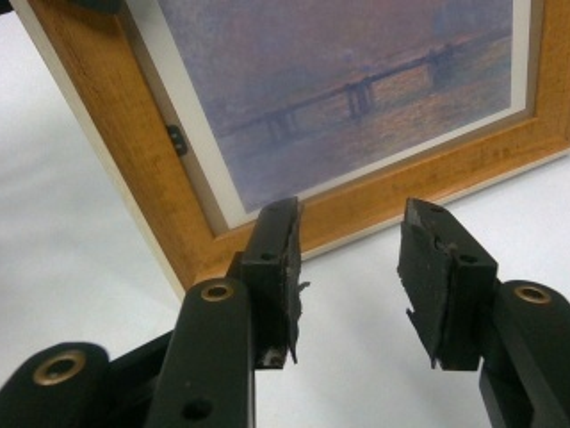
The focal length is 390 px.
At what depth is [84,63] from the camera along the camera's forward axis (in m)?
0.146

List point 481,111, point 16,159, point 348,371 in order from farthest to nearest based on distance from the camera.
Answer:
point 16,159 → point 481,111 → point 348,371

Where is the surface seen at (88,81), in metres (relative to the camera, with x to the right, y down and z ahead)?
(-0.073, -0.049, 0.149)

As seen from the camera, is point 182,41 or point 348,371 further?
point 348,371

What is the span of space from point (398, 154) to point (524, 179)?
0.300 feet

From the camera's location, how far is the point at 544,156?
0.219 m

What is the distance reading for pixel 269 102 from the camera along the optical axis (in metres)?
0.175

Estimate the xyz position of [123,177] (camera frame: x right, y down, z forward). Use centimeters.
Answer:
(-6.6, -1.5, 16.4)

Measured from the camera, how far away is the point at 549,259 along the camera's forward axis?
0.195 m

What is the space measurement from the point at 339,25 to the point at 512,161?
5.21 inches

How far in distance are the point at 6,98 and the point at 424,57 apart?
0.346 metres

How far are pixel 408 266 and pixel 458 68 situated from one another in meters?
0.129

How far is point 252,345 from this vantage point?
2.57 inches

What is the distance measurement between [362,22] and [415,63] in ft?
0.112

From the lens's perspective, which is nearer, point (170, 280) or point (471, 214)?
point (170, 280)

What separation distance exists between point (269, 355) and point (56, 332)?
173 millimetres

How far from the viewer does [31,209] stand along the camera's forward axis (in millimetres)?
263

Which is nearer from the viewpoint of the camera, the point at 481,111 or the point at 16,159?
the point at 481,111

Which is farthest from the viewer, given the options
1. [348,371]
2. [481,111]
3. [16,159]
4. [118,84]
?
[16,159]

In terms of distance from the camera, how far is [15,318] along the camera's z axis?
21.7cm

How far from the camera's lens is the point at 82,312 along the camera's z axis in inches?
8.42

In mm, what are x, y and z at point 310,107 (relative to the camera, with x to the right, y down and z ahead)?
(12, -50, 180)

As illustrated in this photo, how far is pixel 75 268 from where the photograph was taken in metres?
0.232
